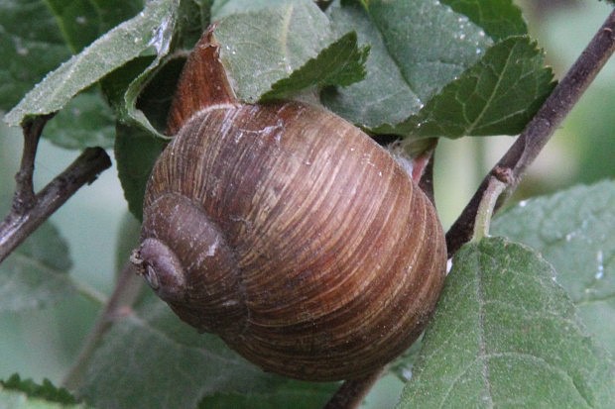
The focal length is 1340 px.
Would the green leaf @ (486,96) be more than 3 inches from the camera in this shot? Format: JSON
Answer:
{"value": true}
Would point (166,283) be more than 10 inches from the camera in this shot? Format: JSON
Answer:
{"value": false}
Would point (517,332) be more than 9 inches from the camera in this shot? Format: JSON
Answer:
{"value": false}
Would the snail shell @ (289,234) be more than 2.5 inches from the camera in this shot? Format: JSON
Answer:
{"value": true}
